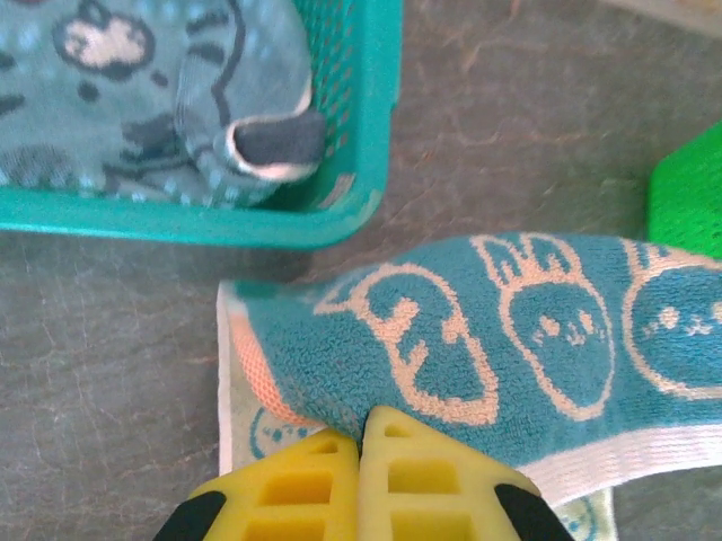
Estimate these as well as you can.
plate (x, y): no plate in view
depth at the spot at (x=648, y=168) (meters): 0.343
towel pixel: (x=508, y=338)
